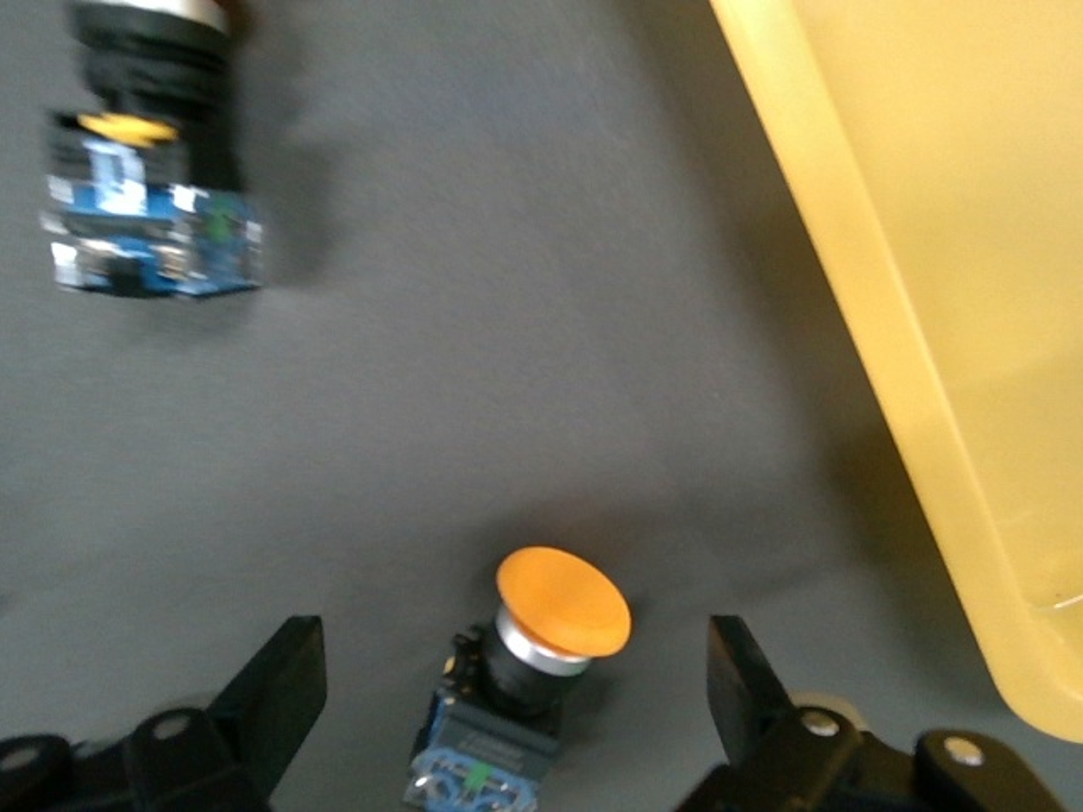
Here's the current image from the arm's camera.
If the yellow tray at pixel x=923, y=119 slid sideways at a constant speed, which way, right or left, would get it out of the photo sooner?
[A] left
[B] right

B

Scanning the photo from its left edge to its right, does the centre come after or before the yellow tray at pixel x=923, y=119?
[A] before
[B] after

A

